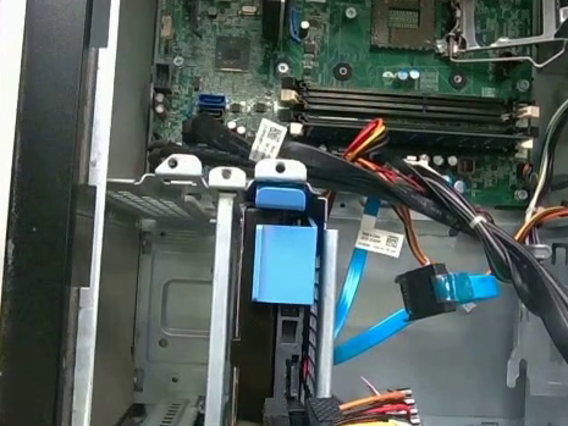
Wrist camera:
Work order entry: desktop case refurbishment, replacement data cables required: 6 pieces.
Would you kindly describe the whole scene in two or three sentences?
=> This is a view into an open metal computer case, with a green motherboard along the top that has memory slots and a processor socket. A thick bundle of black cables runs across the middle, with coloured wires and flat blue cables nearby. Below it are a metal bay with bright blue plastic parts and some loose connectors on the grey case floor.
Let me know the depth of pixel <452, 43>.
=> 12.5 inches
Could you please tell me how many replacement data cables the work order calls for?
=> The work order calls for 6 pieces.
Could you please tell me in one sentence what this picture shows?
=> The picture shows the inside of an open desktop computer case, with a green circuit board, bundles of cables and a metal bay with blue plastic parts.
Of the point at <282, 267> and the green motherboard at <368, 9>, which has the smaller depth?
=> the point at <282, 267>
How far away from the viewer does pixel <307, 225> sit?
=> 6.6 inches
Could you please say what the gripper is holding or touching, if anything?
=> Nothing that can be seen
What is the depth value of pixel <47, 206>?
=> 5.6 inches
